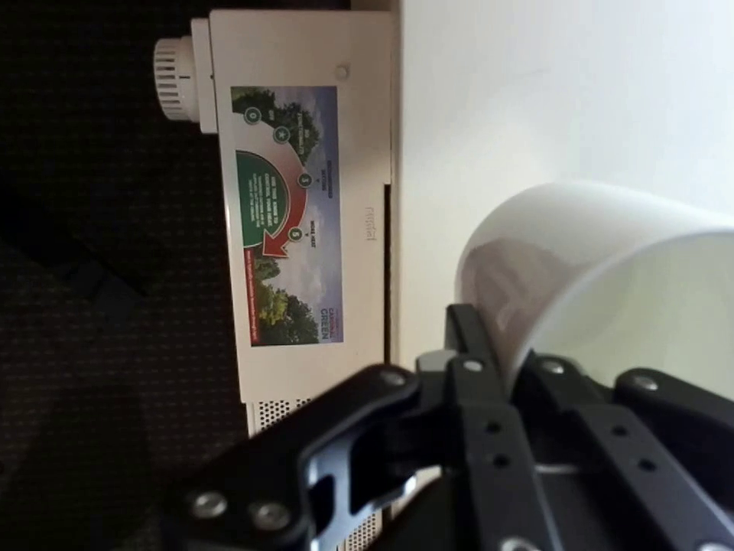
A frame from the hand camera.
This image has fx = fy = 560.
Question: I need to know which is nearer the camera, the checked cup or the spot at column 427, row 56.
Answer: I can't tell, because I don't see any checked cup.

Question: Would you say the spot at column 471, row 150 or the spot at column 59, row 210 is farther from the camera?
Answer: The spot at column 59, row 210 is farther.

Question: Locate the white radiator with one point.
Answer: column 363, row 153

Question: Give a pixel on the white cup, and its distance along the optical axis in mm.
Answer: column 582, row 220, 149 mm

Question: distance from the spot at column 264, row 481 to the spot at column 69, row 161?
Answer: They're about 1072 mm apart.

